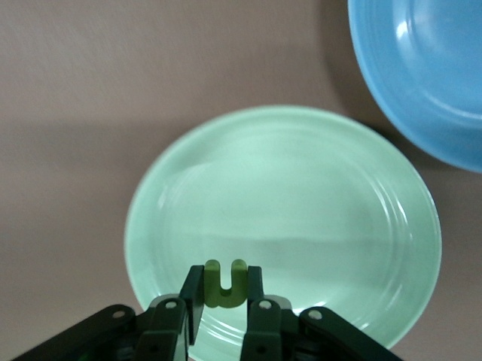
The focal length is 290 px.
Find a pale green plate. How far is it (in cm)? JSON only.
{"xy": [295, 191], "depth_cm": 19.3}
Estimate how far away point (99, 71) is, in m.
0.183
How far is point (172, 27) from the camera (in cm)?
17.2
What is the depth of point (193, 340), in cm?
13.0
